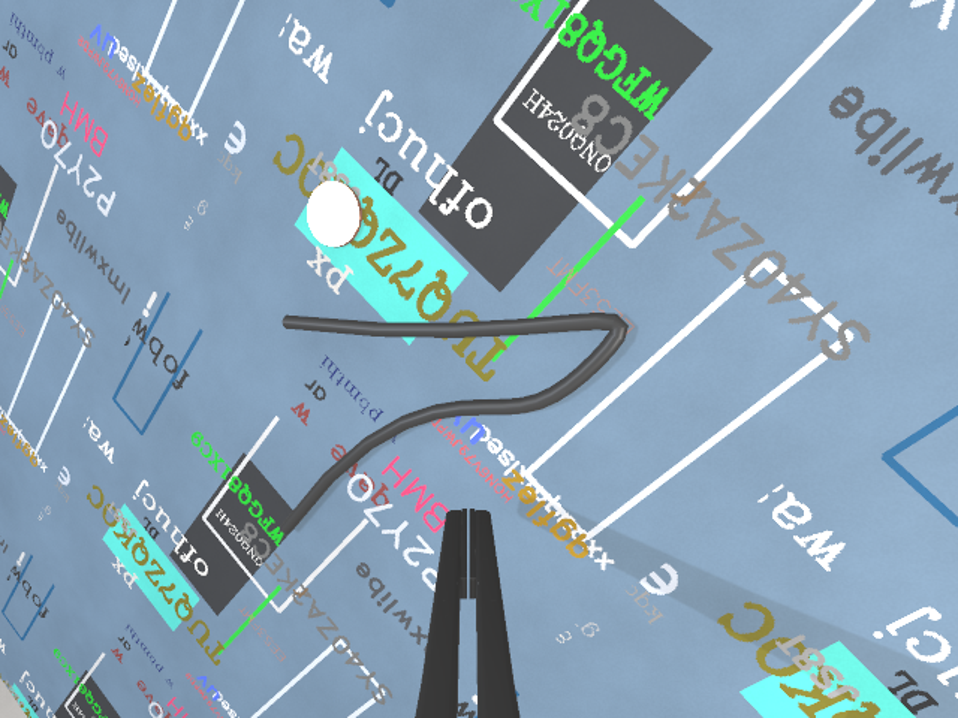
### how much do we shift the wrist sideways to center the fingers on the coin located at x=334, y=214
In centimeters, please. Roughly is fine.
5 cm to the left, roughly.

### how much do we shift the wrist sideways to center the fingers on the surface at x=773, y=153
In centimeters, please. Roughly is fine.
9 cm to the right, roughly.

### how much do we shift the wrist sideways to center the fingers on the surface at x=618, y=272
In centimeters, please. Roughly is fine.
5 cm to the right, roughly.

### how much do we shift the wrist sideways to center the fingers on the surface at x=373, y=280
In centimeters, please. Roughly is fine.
4 cm to the left, roughly.

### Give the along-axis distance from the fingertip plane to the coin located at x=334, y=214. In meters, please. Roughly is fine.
About 0.06 m, forward only.

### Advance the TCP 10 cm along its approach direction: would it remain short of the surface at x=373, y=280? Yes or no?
No.

